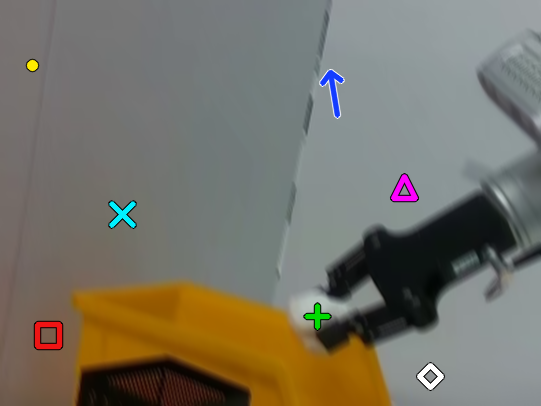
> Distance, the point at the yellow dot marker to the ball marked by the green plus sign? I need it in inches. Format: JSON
{"answer_in": 10.4}
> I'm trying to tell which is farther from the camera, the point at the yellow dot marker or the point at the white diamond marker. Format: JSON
{"answer": "point at the white diamond marker"}
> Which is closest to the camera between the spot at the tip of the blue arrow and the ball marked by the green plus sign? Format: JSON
{"answer": "ball marked by the green plus sign"}
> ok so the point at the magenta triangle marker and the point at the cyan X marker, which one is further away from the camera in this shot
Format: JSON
{"answer": "point at the magenta triangle marker"}
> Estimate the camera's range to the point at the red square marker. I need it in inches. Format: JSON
{"answer_in": 25.6}
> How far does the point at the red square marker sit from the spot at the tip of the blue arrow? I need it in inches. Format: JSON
{"answer_in": 17.8}
